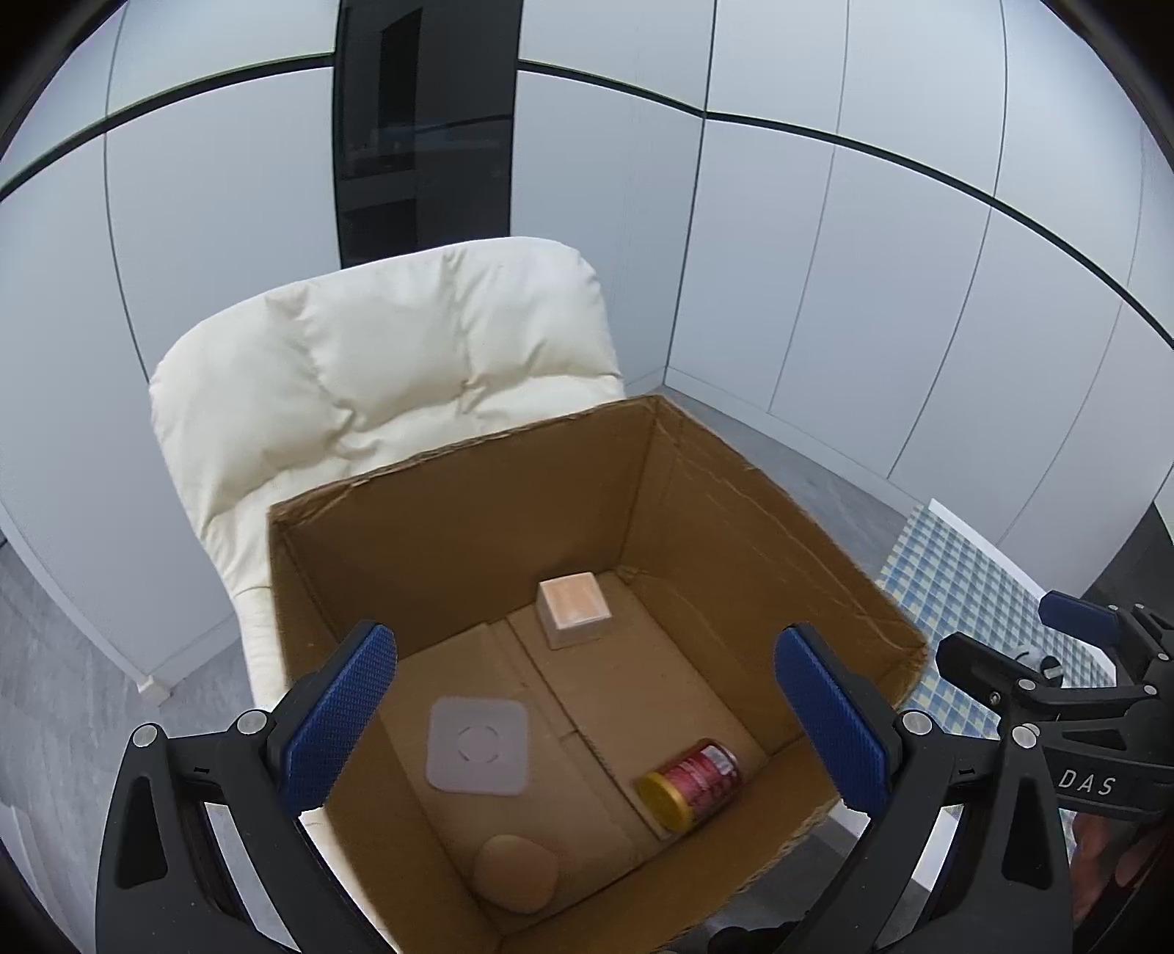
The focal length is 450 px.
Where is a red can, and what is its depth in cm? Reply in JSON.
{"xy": [687, 789], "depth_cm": 26.4}
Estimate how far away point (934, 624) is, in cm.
39.2
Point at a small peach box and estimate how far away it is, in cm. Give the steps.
Position in the image: (572, 607)
Edge pixels: (564, 577), (582, 642)
Size in pixels = sqrt((582 - 564)^2 + (642 - 577)^2) = 67 px
True size ≈ 6.2 cm
Depth = focal length * true size / size in pixels = 450 * 6.2 / 67 = 41.6 cm
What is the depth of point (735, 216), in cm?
114.8
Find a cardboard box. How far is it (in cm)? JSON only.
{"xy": [438, 544], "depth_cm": 30.8}
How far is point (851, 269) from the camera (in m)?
0.99
